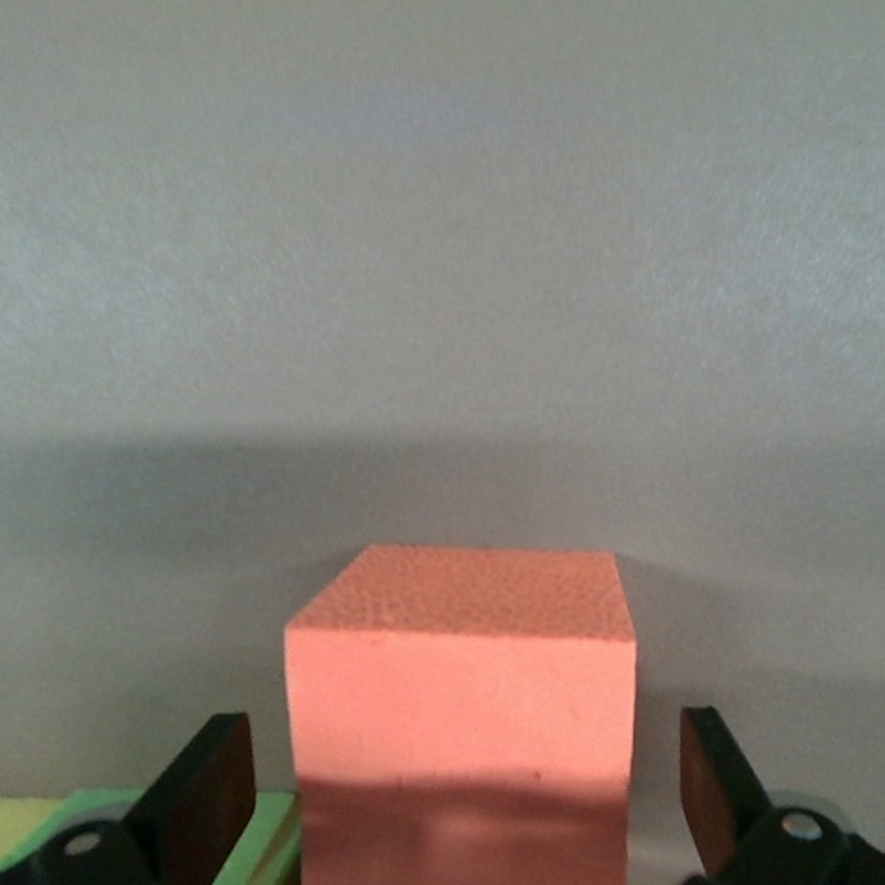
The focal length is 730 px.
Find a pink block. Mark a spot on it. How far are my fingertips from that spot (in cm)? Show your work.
Where the fingertips would meet: pixel (469, 718), depth ~ 16.4 cm
Pink block: pixel (461, 677), depth ~ 11.5 cm
Ahead = object depth - fingertip depth = 11.5 - 16.4 = -4.9 cm
Right of the fingertips ~ 0.2 cm
Down from the fingertips ~ -2.4 cm
Distance = sqrt(ahead**2 + right**2 + down**2) = sqrt((-4.9)**2 + 0.2**2 + (-2.4)**2) = 5.5 cm
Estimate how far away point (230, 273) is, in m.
0.173
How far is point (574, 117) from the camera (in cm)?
16.5
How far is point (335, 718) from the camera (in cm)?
11.7
